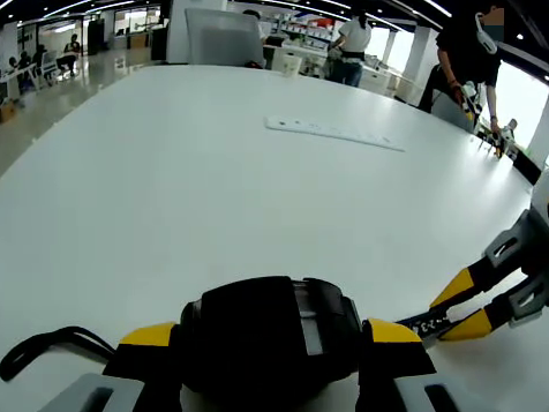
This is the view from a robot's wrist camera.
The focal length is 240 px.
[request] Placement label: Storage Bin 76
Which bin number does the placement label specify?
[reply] The label specifies bin number 76.
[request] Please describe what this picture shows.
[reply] Yellow-tipped gripper fingers hold a dark object over a white table, with another gripper at the right and people in a bright workspace behind.
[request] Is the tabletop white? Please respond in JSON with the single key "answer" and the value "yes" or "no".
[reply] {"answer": "yes"}
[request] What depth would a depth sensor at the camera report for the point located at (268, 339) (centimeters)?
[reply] It's 7.3 centimetres away.
